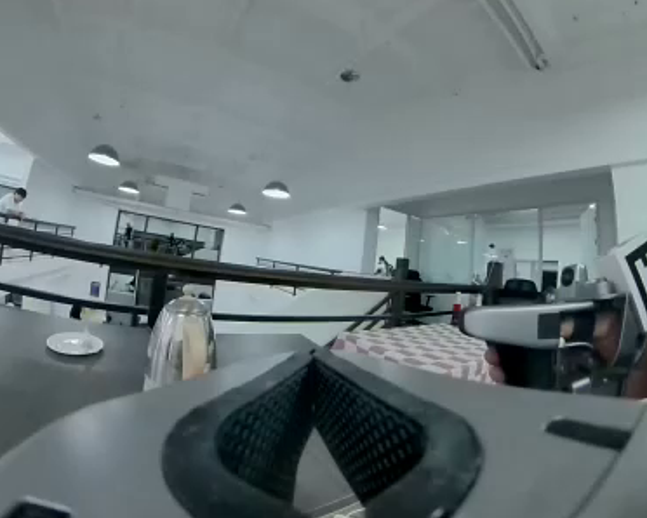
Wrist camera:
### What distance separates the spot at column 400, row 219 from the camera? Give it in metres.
5.3 m.

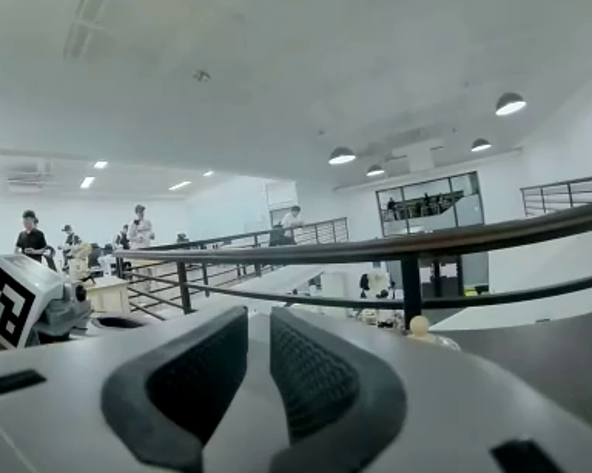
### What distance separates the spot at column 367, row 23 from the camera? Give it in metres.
2.3 m.

